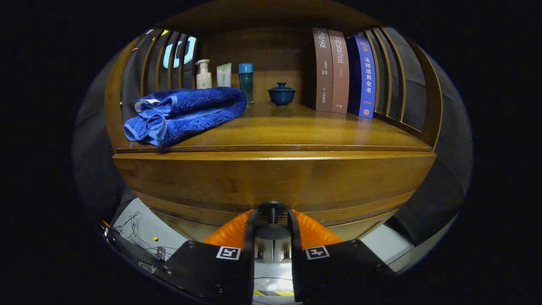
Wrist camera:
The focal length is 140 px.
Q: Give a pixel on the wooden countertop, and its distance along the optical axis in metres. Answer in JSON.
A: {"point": [296, 127], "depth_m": 0.155}
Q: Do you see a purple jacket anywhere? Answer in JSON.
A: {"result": false}
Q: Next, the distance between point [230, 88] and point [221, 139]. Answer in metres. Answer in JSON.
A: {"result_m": 0.134}
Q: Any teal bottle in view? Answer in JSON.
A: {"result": true}
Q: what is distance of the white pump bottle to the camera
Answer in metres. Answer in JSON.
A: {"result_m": 0.266}
